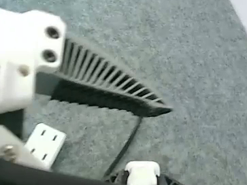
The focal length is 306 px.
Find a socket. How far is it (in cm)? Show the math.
Position in the image: (44, 143)
Edges: (29, 135), (58, 152)
Size in pixels = sqrt((58 - 29)^2 + (152 - 135)^2) = 34 px
Real size ≈ 3.1 cm
Depth = focal length * real size / size in pixels = 306 * 3.1 / 34 = 27.9 cm
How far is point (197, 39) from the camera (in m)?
0.478
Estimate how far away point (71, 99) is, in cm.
13.6
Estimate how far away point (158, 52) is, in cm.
43.2
